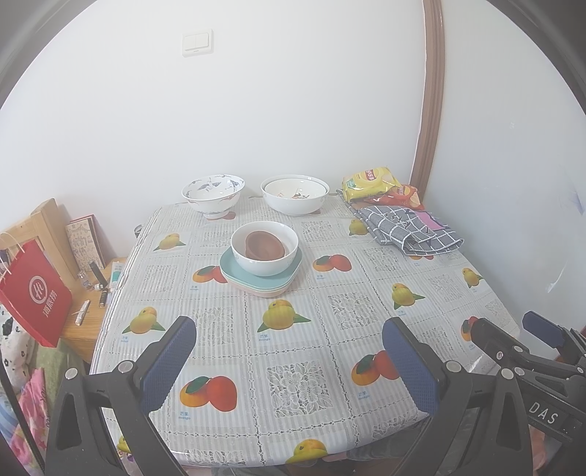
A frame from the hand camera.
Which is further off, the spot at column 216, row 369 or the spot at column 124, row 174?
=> The spot at column 124, row 174
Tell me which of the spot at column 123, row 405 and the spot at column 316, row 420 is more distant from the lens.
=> The spot at column 316, row 420
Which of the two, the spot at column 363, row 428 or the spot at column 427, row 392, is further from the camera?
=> The spot at column 363, row 428
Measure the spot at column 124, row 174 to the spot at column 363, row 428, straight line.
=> 35.0 in
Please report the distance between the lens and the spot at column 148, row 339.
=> 11.8 in
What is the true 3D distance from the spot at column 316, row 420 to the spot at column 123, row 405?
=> 10.3 in
